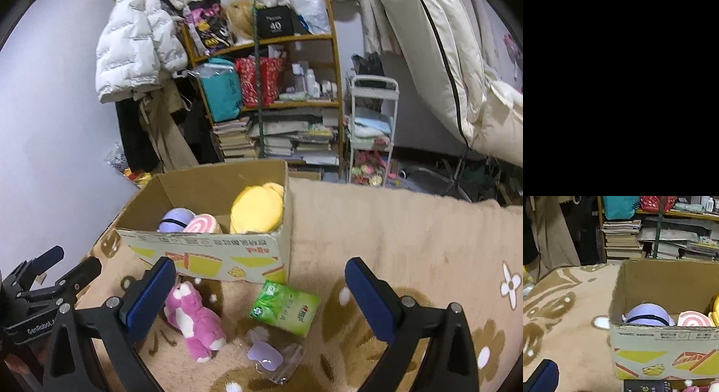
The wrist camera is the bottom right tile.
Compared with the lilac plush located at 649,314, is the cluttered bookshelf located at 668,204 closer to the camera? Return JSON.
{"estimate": false}
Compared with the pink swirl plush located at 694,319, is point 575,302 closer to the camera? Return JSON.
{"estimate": false}
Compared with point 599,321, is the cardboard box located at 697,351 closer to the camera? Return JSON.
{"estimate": true}
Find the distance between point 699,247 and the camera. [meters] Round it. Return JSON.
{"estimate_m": 0.99}
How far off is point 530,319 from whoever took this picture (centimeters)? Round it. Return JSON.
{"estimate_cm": 40}
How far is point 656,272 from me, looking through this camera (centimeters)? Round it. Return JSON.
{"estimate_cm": 32}
